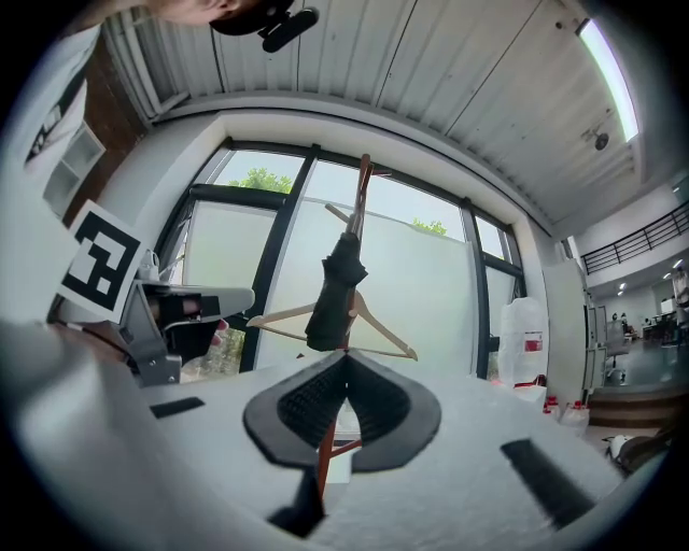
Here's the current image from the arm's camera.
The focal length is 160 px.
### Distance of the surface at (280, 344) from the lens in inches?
33.0 in

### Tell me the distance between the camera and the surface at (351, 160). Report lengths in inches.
52.3 in

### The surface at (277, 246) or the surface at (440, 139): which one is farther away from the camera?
the surface at (440, 139)

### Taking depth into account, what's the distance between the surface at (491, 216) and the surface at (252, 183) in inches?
102.6 in

